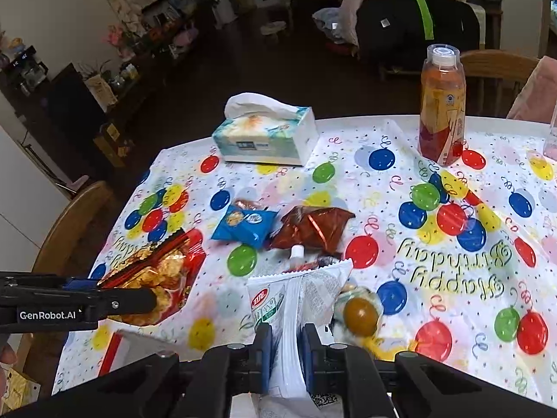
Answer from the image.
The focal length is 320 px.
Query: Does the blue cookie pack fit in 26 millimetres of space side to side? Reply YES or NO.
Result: NO
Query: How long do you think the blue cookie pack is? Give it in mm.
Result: approx. 75 millimetres
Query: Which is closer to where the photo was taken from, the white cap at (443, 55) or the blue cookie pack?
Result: the white cap
